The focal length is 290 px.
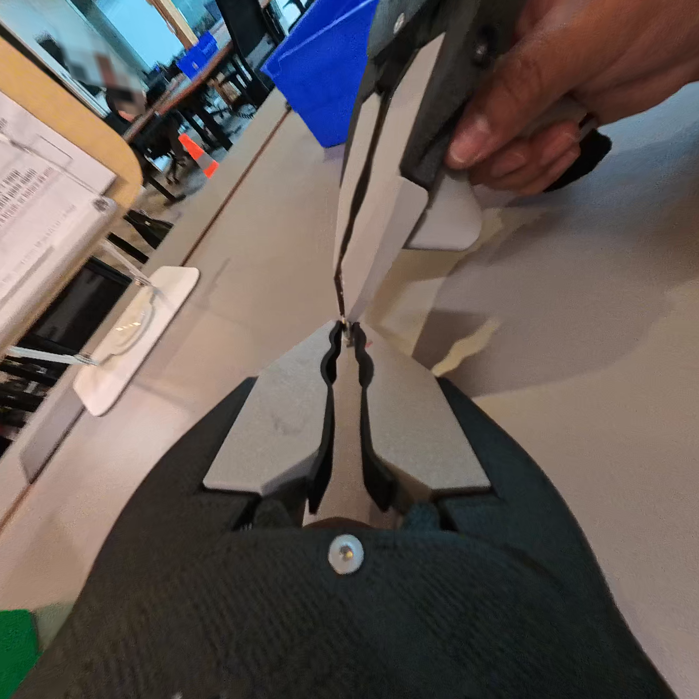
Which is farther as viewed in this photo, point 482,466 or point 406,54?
point 406,54

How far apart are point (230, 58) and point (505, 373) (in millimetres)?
3277

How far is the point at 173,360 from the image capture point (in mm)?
334

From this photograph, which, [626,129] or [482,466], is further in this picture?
[626,129]

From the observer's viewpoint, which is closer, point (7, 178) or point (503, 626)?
point (503, 626)

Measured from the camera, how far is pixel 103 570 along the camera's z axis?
2.01 inches

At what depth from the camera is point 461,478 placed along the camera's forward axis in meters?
0.07

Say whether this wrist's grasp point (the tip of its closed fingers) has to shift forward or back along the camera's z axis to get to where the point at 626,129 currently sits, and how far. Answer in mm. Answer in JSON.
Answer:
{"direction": "forward", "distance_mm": 30}

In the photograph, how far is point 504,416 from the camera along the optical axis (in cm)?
14.3

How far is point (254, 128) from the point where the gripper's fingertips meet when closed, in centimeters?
70.0

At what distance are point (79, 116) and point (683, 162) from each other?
479 millimetres

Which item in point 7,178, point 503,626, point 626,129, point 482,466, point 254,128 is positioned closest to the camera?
point 503,626

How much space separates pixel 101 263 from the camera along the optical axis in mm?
1619

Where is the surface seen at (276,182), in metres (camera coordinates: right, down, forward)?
(-0.107, -0.246, 0.432)

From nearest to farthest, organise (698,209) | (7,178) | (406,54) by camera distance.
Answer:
1. (406,54)
2. (698,209)
3. (7,178)

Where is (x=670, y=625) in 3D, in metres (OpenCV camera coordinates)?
(0.102, 0.087, 0.093)

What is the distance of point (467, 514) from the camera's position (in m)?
0.06

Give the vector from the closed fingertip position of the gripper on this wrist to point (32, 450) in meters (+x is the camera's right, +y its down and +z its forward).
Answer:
(-0.447, 0.157, 0.262)

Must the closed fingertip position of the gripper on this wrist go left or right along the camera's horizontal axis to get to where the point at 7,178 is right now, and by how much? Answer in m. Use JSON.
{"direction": "left", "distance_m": 0.305}

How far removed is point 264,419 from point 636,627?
0.454ft

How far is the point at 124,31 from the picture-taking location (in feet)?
15.12

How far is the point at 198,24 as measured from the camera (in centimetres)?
478.3

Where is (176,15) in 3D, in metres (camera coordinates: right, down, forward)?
(-2.467, -4.755, 4.170)

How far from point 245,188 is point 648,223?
50.7 cm

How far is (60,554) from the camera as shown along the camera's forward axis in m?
0.27

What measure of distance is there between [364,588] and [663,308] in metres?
0.17

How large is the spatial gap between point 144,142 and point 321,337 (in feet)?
15.52
